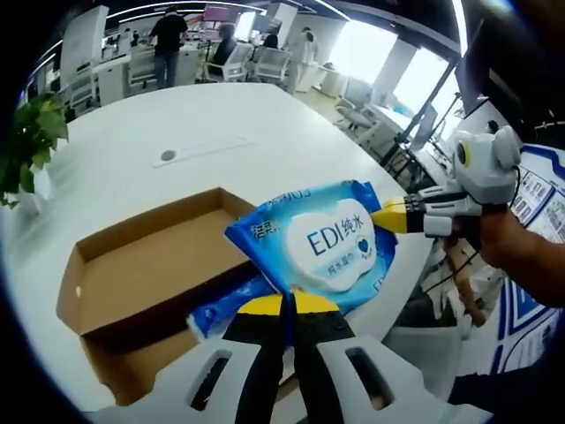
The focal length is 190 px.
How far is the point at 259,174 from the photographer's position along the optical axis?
0.429m

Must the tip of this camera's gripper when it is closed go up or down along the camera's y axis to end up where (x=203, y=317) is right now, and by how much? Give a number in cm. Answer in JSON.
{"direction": "down", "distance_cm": 7.6}

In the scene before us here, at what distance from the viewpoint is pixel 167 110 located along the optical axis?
0.493m

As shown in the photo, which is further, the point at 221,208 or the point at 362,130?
the point at 362,130

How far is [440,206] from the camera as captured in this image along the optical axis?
14.3 centimetres

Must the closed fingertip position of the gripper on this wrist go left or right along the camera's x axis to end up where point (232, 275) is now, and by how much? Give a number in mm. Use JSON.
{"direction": "left", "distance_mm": 65}

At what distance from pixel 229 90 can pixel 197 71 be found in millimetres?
2244

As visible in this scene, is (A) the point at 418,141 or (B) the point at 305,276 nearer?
(B) the point at 305,276

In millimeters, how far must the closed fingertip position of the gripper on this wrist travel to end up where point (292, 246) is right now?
26

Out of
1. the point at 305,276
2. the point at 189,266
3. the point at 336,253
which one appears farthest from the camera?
the point at 189,266

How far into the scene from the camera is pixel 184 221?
0.281 m

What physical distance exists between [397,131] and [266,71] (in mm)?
2139

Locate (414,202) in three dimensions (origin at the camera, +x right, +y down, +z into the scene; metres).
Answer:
(0.134, -0.008, 0.169)

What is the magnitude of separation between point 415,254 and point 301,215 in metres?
0.473

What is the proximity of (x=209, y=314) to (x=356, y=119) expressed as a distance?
2.619m

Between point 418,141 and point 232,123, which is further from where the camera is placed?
point 418,141

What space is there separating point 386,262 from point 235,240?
16.1cm

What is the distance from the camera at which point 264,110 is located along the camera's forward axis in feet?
2.184

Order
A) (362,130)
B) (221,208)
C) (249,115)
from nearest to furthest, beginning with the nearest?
(221,208) → (249,115) → (362,130)

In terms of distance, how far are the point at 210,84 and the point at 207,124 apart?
0.477 m

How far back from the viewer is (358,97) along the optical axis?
2.317 meters

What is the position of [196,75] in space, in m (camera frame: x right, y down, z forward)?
(-1.395, -2.013, 1.978)

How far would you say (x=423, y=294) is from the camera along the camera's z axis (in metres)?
0.613

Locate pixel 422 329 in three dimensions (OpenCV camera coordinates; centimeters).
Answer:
(25.5, 22.8, 23.5)

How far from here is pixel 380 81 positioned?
123.02 inches

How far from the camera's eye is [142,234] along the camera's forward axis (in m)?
0.233

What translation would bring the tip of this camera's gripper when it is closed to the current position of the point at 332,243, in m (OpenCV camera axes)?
(0.036, -0.024, 0.020)
